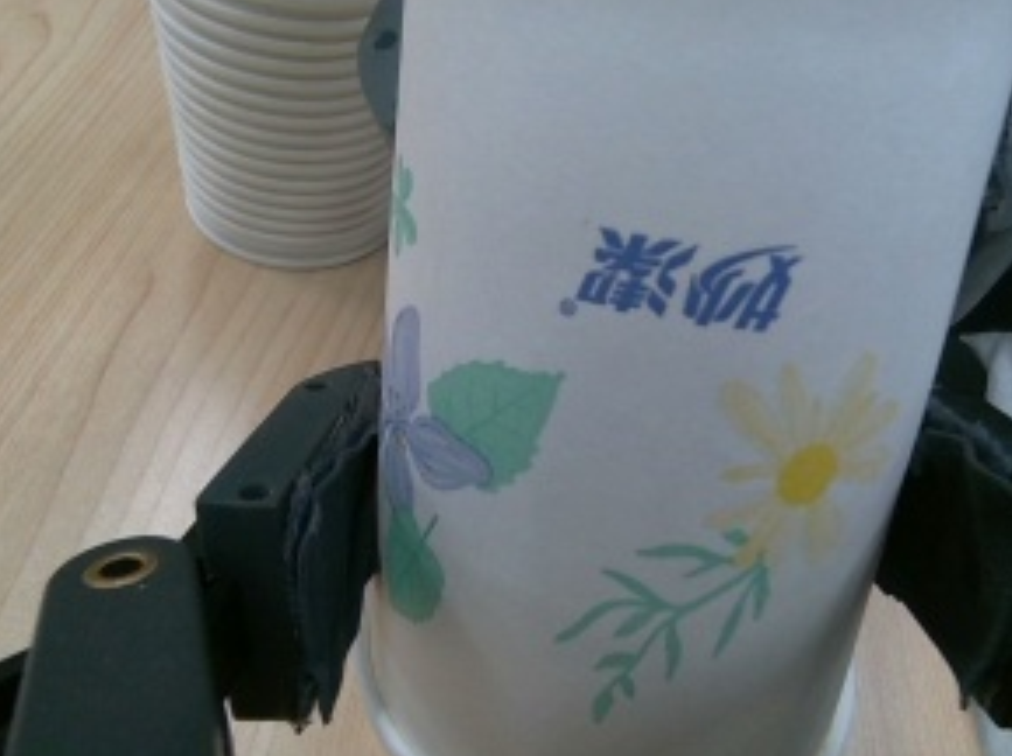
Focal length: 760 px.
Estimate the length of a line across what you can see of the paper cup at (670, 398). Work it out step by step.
True span ~ 5.3 cm
Edge pixels: (387, 380), (918, 415)
Span in pixels = sqrt((918 - 387)**2 + (415 - 380)**2) = 532 px
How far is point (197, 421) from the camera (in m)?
0.209
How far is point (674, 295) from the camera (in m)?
0.062
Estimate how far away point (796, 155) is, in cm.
5.7
